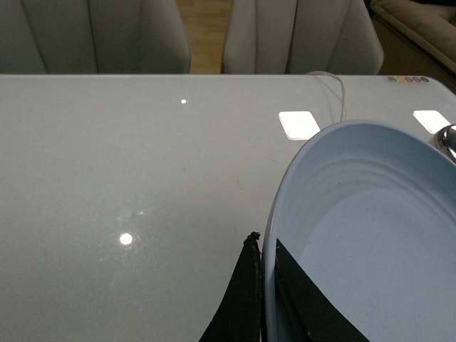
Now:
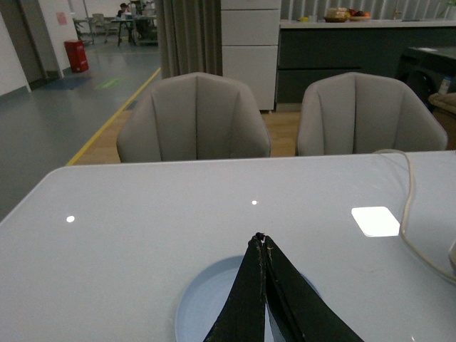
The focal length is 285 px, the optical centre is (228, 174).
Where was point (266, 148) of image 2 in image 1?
[184, 59]
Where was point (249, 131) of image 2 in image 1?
[163, 34]
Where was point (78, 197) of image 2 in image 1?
out of view
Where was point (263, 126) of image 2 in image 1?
[181, 27]
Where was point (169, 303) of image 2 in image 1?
[45, 297]
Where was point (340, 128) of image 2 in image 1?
[275, 36]
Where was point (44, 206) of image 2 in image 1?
out of view
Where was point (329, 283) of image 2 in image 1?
hidden
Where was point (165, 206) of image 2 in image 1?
[42, 148]
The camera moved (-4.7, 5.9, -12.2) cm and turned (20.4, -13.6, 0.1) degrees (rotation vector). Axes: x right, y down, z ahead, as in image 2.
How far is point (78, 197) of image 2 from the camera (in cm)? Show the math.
In image 1: out of view, so can't triangulate
Estimated depth ≈ 64.6 cm
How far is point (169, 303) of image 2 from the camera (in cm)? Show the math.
In image 1: (45, 297)
Lens distortion: small
With the camera's turn undone = (45, 297) rotated by (-20.4, 13.6, -0.1) degrees = (99, 418)
Parallax in y = 418 - 303 = 115 px
Pixels from centre = 418 - 174 = 244 px
Depth = (focal length × move down - pixels from centre × move ahead) / parallax = (285 × 5.9 - 244 × (-12.2)) / 115 = (1681.5 - (-2976.8)) / 115 = 4658.3 / 115 = 40.5 cm
